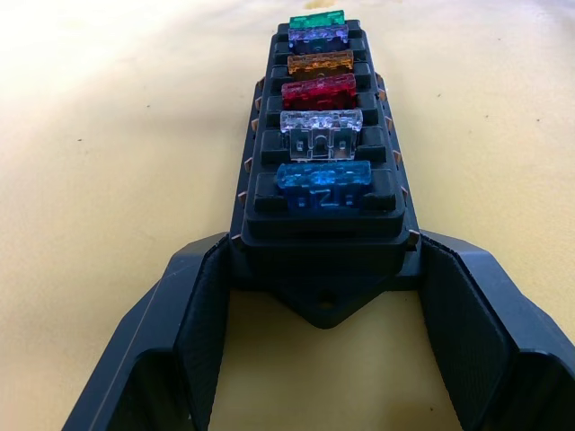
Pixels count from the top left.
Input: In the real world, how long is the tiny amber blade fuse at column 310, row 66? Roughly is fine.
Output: 2 cm
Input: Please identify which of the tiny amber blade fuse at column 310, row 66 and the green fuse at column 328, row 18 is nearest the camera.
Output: the tiny amber blade fuse
